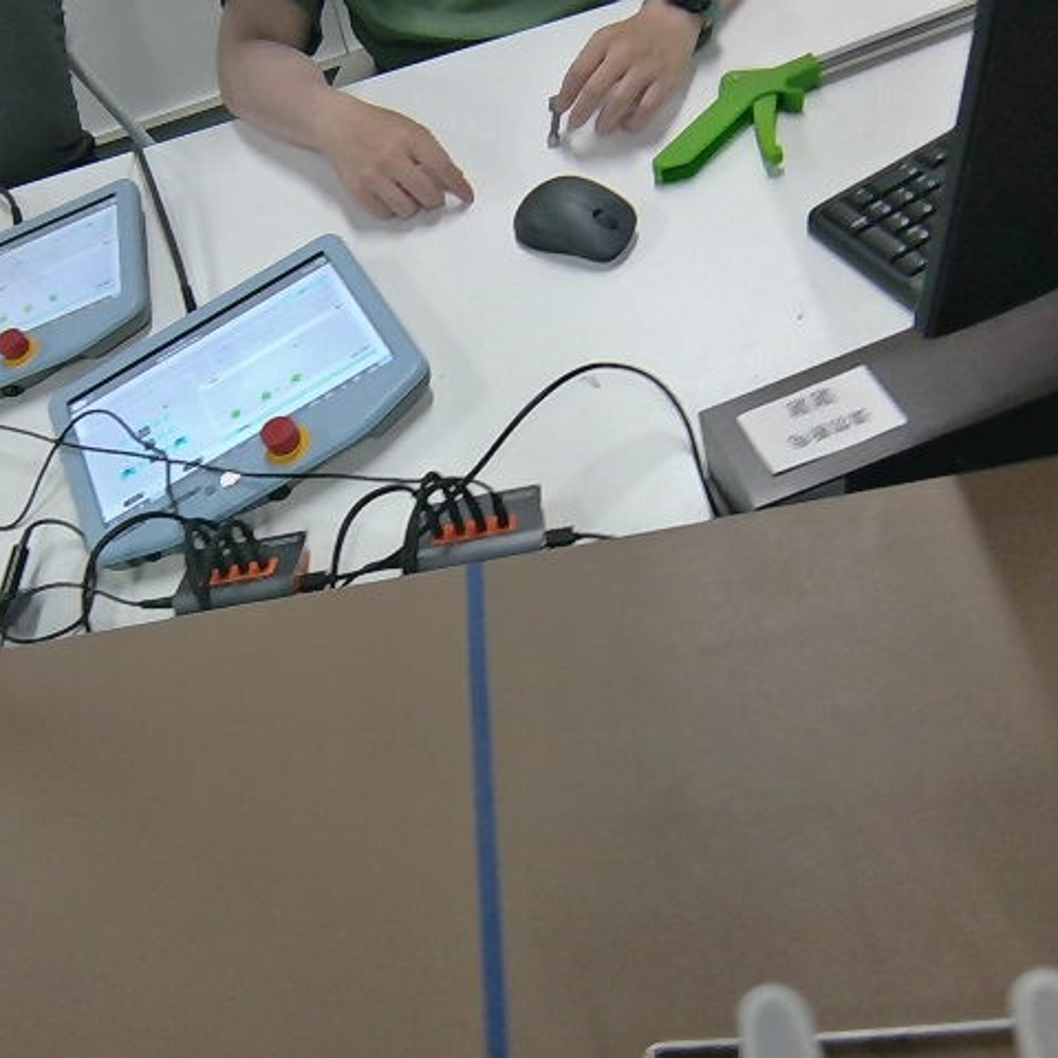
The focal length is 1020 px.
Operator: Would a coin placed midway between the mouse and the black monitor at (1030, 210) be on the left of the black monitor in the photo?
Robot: yes
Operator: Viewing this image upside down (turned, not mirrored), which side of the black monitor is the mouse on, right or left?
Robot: right
